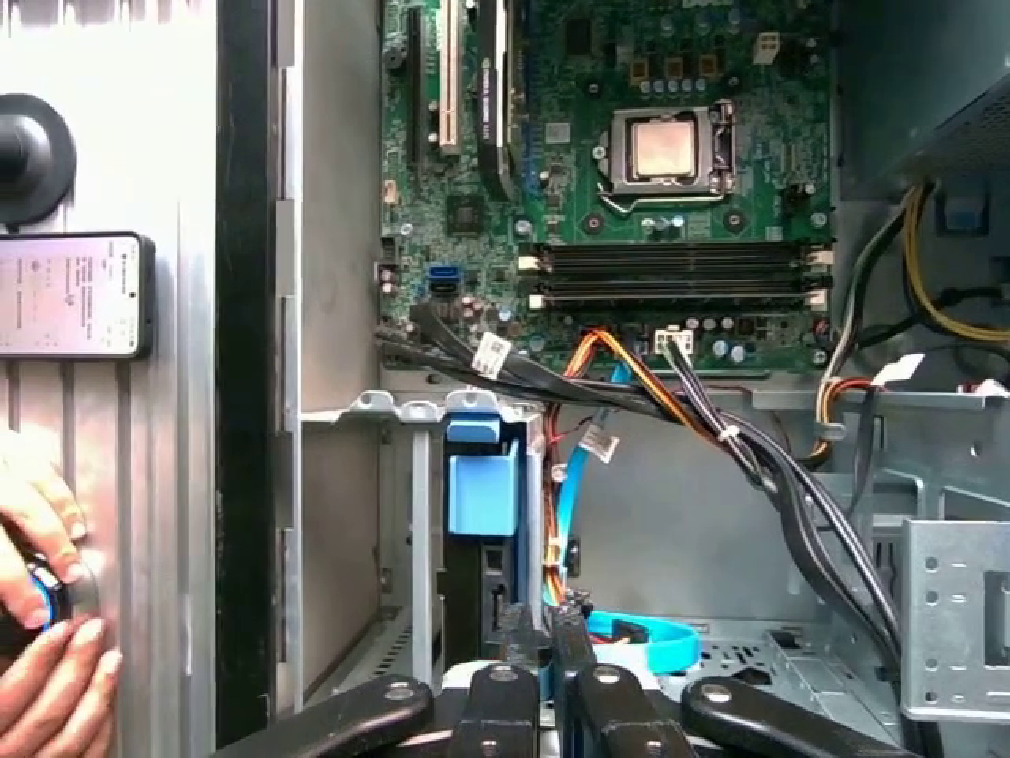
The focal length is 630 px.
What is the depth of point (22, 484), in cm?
38.3
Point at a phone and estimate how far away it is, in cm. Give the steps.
Location: (74, 291)
Opposite edges: (77, 234), (77, 359)
Apparent size = 359 − 234 = 125 px
Actual size ≈ 7.8 cm
Depth = focal length × actual size / apparent size = 630 × 7.8 / 125 = 39.3 cm
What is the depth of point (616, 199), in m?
0.34
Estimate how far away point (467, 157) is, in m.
0.35
